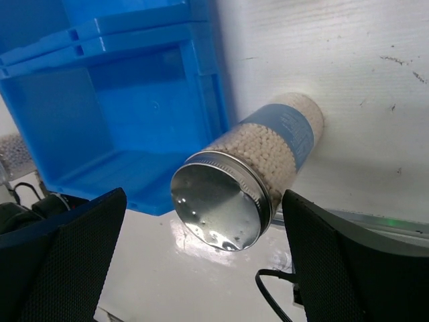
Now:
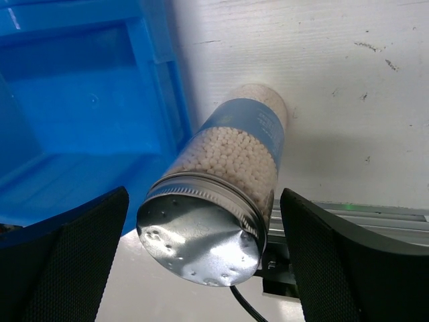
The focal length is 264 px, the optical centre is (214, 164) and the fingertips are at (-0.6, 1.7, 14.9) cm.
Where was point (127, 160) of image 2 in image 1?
[174, 158]
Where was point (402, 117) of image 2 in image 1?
out of view
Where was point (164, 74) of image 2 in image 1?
[206, 84]
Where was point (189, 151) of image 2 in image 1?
[219, 139]
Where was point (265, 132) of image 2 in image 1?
[285, 127]
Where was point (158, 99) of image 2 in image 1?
[200, 105]
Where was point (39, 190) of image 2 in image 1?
[107, 176]
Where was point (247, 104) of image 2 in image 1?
[276, 107]
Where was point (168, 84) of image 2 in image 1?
[211, 93]
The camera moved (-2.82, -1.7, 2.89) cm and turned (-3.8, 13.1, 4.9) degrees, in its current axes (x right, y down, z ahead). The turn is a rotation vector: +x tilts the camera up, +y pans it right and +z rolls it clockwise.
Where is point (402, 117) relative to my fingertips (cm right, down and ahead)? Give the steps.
Match in image 1: out of view, so can't triangulate
Estimated depth ≈ 19.8 cm
Right of the camera ≈ 14.3 cm
Down from the camera ≈ -3.6 cm
Offset = (right, down, depth) - fingertips = (14.3, -3.6, 19.8) - (-0.6, 1.7, 14.9) = (14.9, -5.3, 4.9) cm
Would the fingertips close on that exact spot? no
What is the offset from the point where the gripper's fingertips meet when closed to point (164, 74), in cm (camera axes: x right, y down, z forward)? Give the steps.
Match in image 1: (206, 84)
Lens distortion: small
Without the rotation = (206, 84) rotated by (3.8, -13.1, -4.9) degrees = (135, 65)
Shift in x = 135 - 164 = -29 px
Pixels from centre = 135 - 214 = -79 px
Depth = (focal length * move right - pixels from centre * move ahead) / shift = (264 * (-2.82) - (-79) * 2.89) / (-29) = (-744.48 - (-228.31)) / (-29) = -516.17 / (-29) = 17.8 cm
Right of the camera = (x - centre x) * depth / focal length = (164 - 214) * 17.8 / 264 = -3.4 cm
Down from the camera = (y - centre y) * depth / focal length = (74 - 164) * 17.8 / 264 = -6.1 cm
Offset = (right, down, depth) - fingertips = (-3.4, -6.1, 17.8) - (-0.6, 1.7, 14.9) = (-2.8, -7.8, 2.9) cm
Would the fingertips close on that exact spot? no
